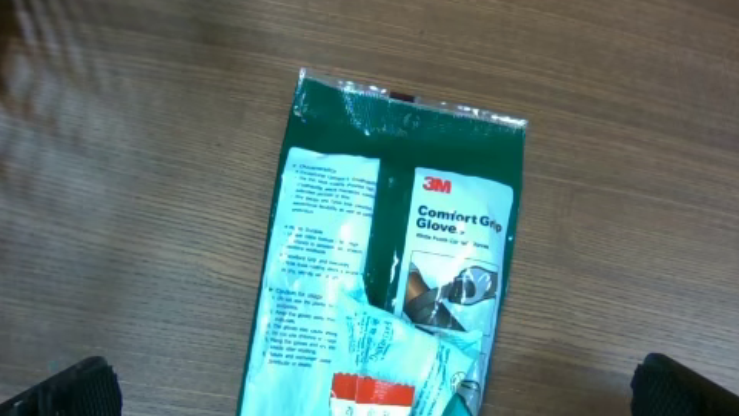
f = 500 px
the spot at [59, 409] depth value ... 0.08m
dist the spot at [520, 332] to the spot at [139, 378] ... 0.21m
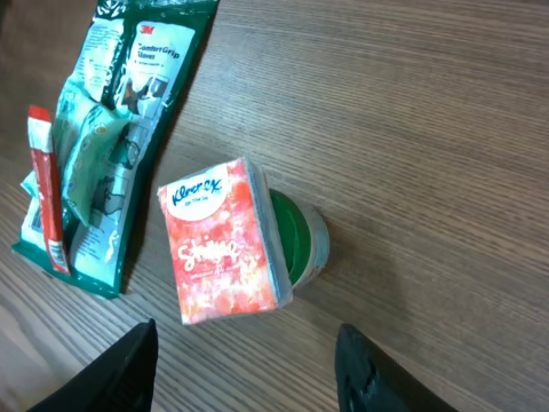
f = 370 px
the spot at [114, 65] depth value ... 0.34m
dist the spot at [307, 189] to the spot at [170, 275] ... 0.14m
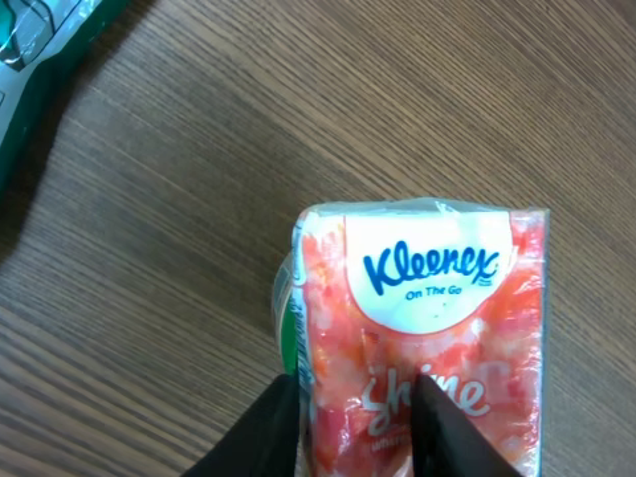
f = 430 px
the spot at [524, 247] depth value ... 0.09m
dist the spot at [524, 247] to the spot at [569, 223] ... 0.15m
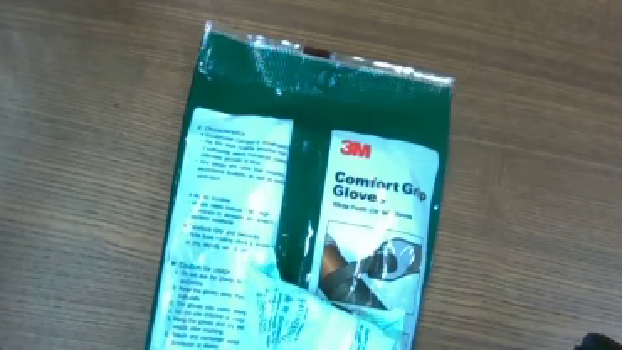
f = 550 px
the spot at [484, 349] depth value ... 0.29m
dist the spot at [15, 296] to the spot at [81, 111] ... 0.09m
